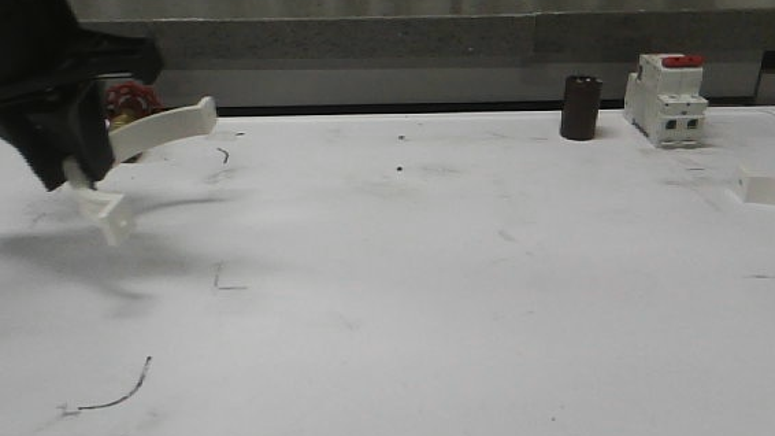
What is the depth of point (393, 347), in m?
0.354
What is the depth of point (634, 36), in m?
0.625
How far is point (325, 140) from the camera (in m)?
0.608
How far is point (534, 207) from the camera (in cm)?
48.7
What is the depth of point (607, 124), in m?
0.634
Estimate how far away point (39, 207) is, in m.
0.498
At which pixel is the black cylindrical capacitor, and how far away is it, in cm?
(583, 99), 57.3 cm
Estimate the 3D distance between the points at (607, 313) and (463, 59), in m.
0.318
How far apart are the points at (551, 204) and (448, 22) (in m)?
0.211
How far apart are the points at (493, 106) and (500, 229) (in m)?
0.232
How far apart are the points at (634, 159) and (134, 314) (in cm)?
40.9
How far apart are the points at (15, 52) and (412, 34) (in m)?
0.357
